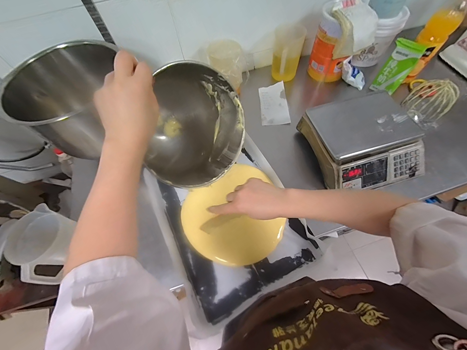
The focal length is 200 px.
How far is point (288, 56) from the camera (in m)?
0.838
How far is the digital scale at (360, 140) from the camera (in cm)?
70.4
